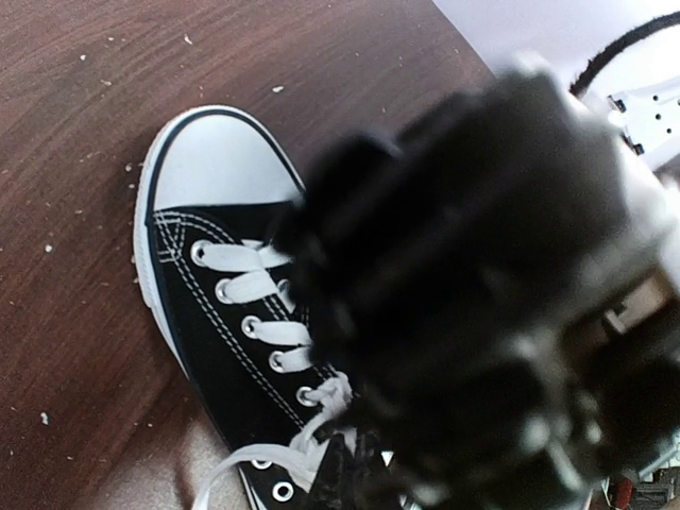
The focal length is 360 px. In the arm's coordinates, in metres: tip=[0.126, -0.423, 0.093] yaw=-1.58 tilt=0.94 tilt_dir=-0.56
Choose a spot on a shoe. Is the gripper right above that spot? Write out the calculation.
Shoe: pixel (218, 177)
Going straight down, the gripper lands at: (280, 431)
Error right in the image ≈ -0.039 m
Error up in the image ≈ 0.097 m
Image right, in the arm's axes = (cos(yaw), sin(yaw)) = (cos(-1.58), sin(-1.58)) = (-0.009, -1.000)
Image up, in the arm's axes = (-sin(yaw), cos(yaw)) = (1.000, -0.009)
Move = error right · image right + error up · image up = -0.039 · (-0.009, -1.000) + 0.097 · (1.000, -0.009) = (0.097, 0.038) m
New position = tip + move = (0.126, -0.423) + (0.097, 0.038) = (0.223, -0.385) m
Length of the move = √(0.097² + 0.038²) = 0.104 m
Lined up (within 0.02 m)? 0.104 ≥ 0.02, so no
